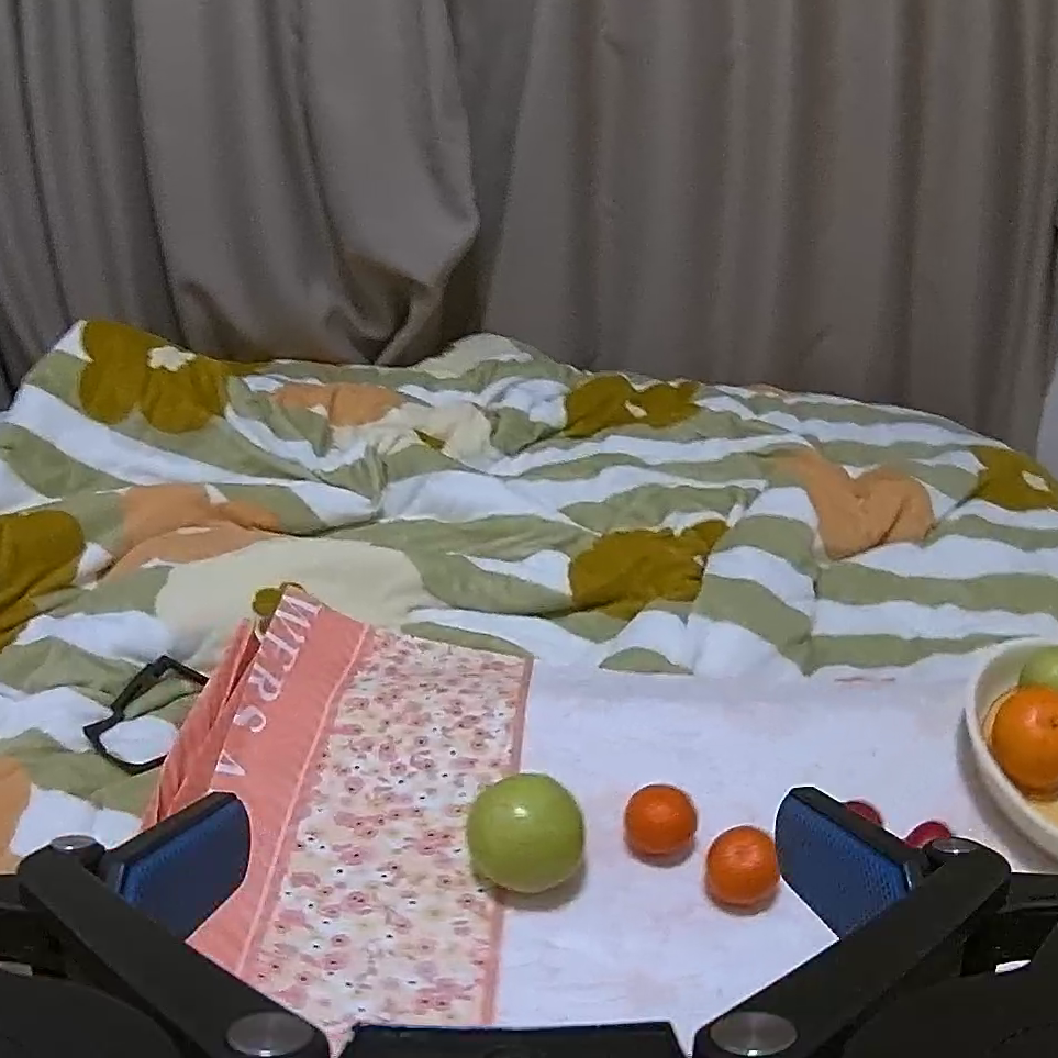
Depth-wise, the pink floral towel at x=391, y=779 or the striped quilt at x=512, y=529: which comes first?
Going with the pink floral towel.
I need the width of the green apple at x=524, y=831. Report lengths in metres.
Maybe 0.054 m.
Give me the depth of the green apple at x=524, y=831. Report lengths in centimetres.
Close to 35.3 cm.
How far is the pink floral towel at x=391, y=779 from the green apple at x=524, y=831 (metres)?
It comes to 0.104 m.
